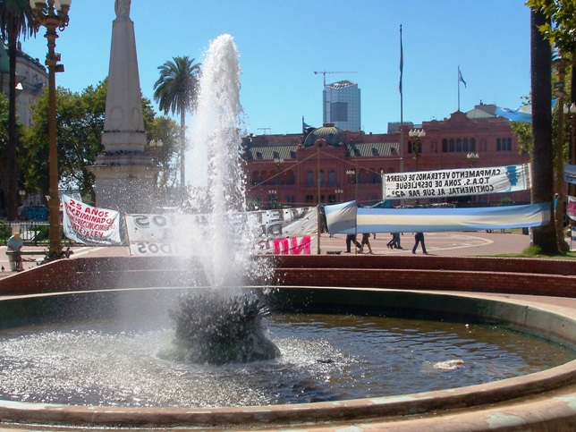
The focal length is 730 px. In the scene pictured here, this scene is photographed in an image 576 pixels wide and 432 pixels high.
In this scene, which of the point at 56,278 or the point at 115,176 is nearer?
the point at 56,278

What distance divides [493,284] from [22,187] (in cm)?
7036

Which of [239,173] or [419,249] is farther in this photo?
[419,249]

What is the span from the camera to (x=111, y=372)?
844 centimetres

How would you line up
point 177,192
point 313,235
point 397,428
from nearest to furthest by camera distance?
point 397,428 < point 313,235 < point 177,192

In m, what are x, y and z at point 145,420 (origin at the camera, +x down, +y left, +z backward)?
(1.53, 1.07, -5.44)

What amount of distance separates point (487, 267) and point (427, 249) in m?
13.2

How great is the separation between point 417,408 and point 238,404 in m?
2.15

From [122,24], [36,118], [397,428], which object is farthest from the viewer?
[36,118]

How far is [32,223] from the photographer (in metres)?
32.4

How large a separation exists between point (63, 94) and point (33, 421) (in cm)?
5828

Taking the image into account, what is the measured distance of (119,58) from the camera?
2728cm

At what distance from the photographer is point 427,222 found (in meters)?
18.5

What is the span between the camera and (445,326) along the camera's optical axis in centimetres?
1181

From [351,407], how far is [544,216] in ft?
45.4

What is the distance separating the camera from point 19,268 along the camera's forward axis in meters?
18.5

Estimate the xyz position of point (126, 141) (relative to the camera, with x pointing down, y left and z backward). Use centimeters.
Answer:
(-293, 638, -2872)

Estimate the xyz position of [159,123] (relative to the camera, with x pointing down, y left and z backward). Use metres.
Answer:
(-8.27, 11.52, -65.25)

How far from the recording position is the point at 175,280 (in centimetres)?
1501

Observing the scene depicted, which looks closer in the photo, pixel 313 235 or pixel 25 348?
pixel 25 348

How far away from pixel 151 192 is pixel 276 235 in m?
11.3

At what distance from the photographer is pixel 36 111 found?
5881 cm

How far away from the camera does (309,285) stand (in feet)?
48.5
